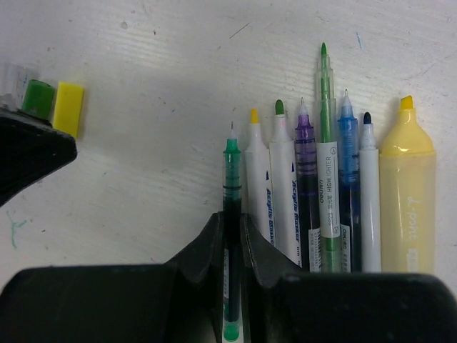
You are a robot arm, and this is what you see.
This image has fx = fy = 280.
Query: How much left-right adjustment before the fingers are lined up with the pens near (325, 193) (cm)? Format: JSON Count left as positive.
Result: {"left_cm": -4.6}
